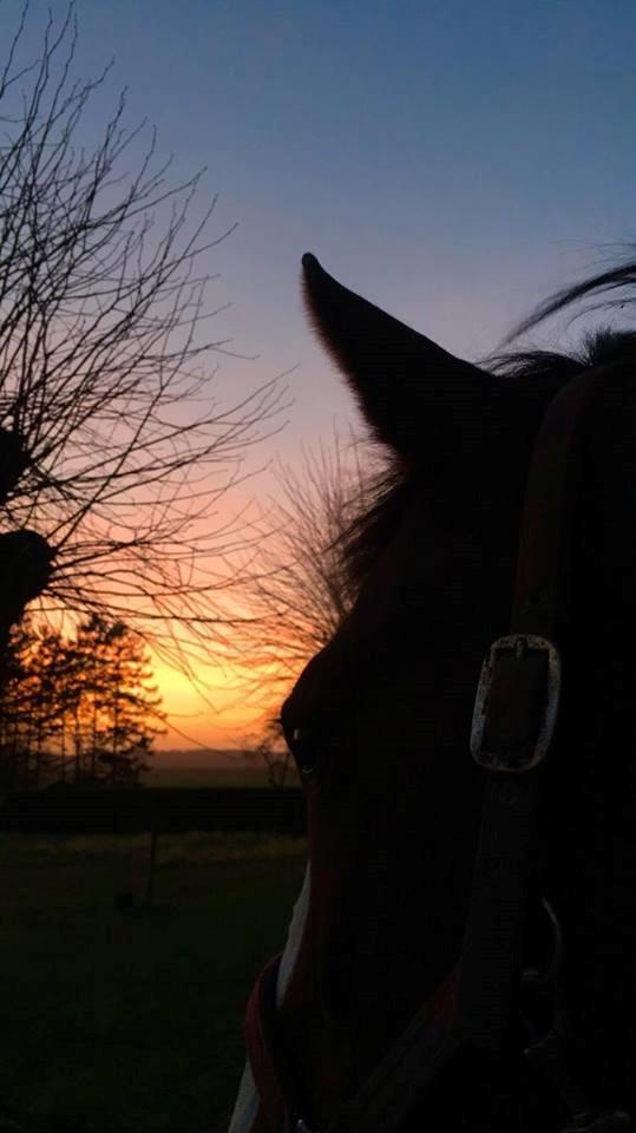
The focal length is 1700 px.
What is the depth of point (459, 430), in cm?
80.5
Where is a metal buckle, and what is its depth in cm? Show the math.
Location: (526, 703)
Endpoints: (504, 771), (530, 634)
Size in pixels = sqrt((530 - 504)^2 + (771 - 634)^2) = 139 px
Actual size: about 5.8 cm
Depth = focal length * actual size / size in pixels = 1700 * 5.8 / 139 = 70.9 cm
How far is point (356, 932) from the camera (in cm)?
78.0
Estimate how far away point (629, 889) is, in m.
0.706
